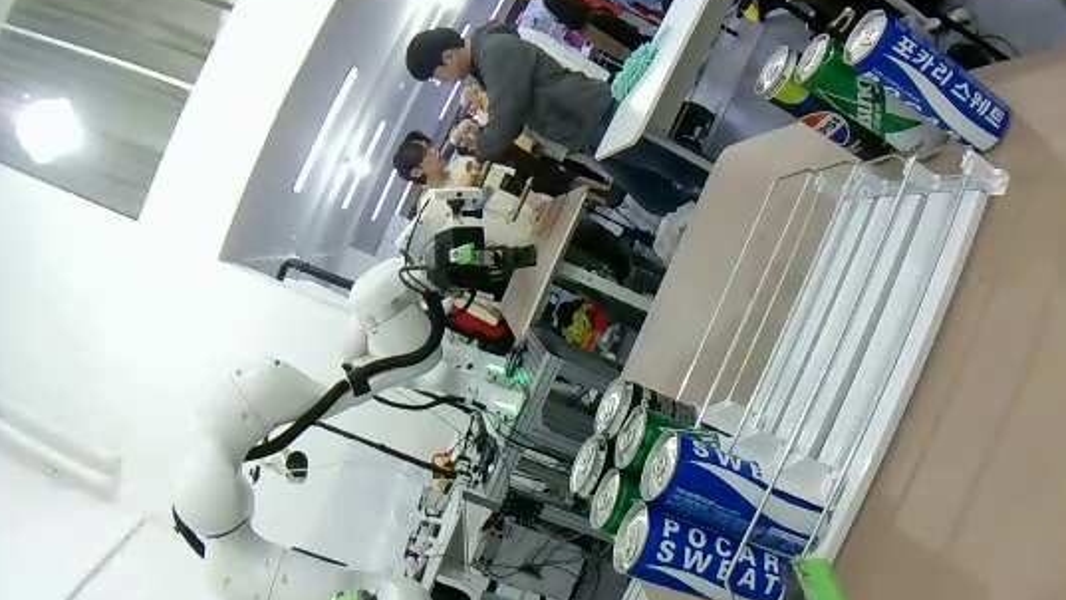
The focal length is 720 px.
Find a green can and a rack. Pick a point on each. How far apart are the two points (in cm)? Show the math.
Green can: at (616, 497), depth ≈ 55.0 cm
Rack: at (818, 418), depth ≈ 57.7 cm
Difference in the image plane ≈ 17.6 cm
Depth difference = 57.7 − 55.0 = 2.7 cm
Total distance = √(difference in the image plane² + depth difference²) = √(17.6² + 2.7²) = 17.8 cm
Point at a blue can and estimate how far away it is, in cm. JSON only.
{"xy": [884, 50], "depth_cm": 43.4}
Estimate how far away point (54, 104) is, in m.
3.17
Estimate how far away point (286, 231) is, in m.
4.85
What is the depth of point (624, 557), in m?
0.49
